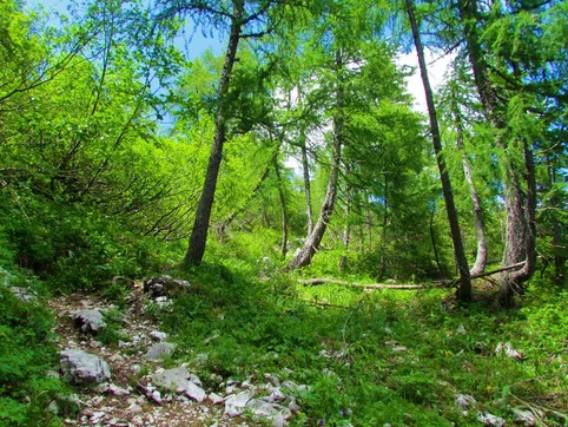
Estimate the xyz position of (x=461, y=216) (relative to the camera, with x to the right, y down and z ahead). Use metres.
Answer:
(8.12, 0.16, 17.65)

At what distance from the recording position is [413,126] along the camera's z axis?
47.4 ft

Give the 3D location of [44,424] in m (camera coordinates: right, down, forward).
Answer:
(-2.06, 1.80, 2.97)

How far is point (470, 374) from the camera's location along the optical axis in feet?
19.0

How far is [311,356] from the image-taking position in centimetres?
544

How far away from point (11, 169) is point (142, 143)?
10.9 ft

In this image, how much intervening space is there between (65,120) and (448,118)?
28.8ft

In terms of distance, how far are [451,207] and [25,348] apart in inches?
340

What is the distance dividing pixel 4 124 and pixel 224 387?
6613 millimetres

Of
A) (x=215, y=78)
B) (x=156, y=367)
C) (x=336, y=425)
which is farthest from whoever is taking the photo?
(x=215, y=78)

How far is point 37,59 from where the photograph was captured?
7194 mm

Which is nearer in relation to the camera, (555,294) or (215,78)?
(555,294)

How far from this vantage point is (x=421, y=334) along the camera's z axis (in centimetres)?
758

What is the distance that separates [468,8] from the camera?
9209mm

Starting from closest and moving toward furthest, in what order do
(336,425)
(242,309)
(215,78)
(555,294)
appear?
(336,425) < (242,309) < (555,294) < (215,78)

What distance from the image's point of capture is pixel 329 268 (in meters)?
14.7

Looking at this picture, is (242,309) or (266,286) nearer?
(242,309)

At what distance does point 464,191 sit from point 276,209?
12.6m

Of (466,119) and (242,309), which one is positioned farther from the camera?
(466,119)

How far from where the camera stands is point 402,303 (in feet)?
32.6

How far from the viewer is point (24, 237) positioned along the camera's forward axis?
6.16 m

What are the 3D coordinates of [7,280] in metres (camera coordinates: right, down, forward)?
(-3.45, 0.83, 4.35)

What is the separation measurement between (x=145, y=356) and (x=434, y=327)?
20.7ft
